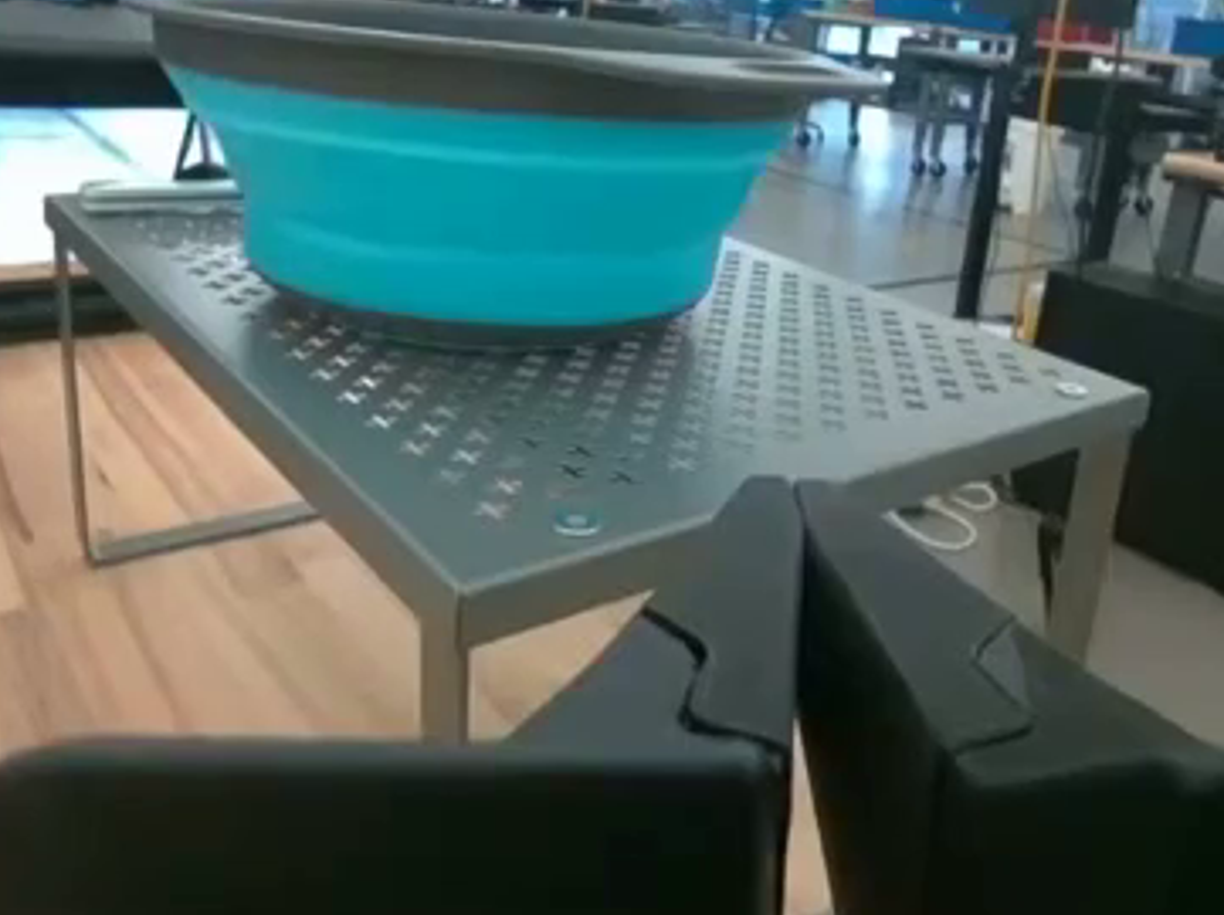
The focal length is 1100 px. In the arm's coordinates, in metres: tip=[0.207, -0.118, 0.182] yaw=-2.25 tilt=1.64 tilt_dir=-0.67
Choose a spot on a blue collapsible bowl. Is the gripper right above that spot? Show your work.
Blue collapsible bowl: at (479, 160)
Where the gripper would land: below the picture
Offset right in the picture: about -0.063 m
Offset up in the picture: about 0.150 m
Picture right, in the arm's axes = (cos(yaw), sin(yaw)) = (cos(-2.25), sin(-2.25)) = (-0.628, -0.778)
Picture up, in the arm's axes = (-sin(yaw), cos(yaw)) = (0.778, -0.628)
Move = offset right * picture right + offset up * picture up = -0.063 * (-0.628, -0.778) + 0.150 * (0.778, -0.628) = (0.156, -0.045) m
Goal = tip + move = (0.207, -0.118) + (0.156, -0.045) = (0.363, -0.163) m
Distance to move = sqrt(0.156^2 + (-0.045)^2) = 0.162 m
Lined up (within 0.02 m)? 0.162 >= 0.02, so no
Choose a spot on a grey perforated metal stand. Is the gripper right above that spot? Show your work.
Grey perforated metal stand: at (747, 408)
Where the gripper would land: below the picture
Offset right in the picture: about 0.006 m
Offset up in the picture: about 0.166 m
Picture right, in the arm's axes = (cos(yaw), sin(yaw)) = (cos(-2.25), sin(-2.25)) = (-0.628, -0.778)
Picture up, in the arm's axes = (-sin(yaw), cos(yaw)) = (0.778, -0.628)
Move = offset right * picture right + offset up * picture up = 0.006 * (-0.628, -0.778) + 0.166 * (0.778, -0.628) = (0.125, -0.109) m
Goal = tip + move = (0.207, -0.118) + (0.125, -0.109) = (0.332, -0.227) m
Distance to move = sqrt(0.125^2 + (-0.109)^2) = 0.166 m
Lined up (within 0.02 m)? 0.166 >= 0.02, so no
